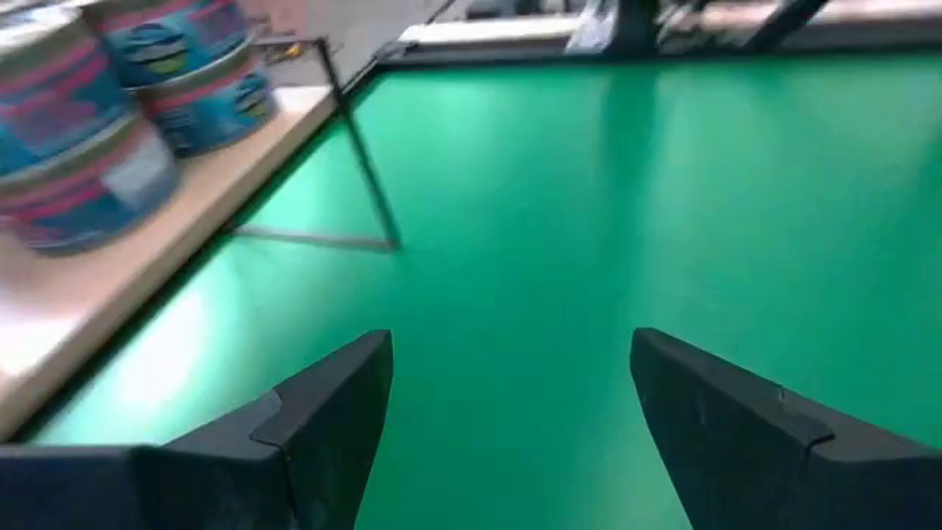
Need to move the gripper toward the short round green-labelled tuna tin at pixel x=208, y=108 — which way sideways should it go? Answer in JSON.
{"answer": "left"}

Using the wrist camera's axes, express the position of the short round green-labelled tuna tin at pixel x=208, y=108 relative to the can at pixel x=80, y=198 as left/right, up/down and forward/back distances. In meters, please. No need to be exact. Count left and down and forward as positive. Answer in JSON.
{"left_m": -0.03, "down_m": -0.06, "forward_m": 0.05}

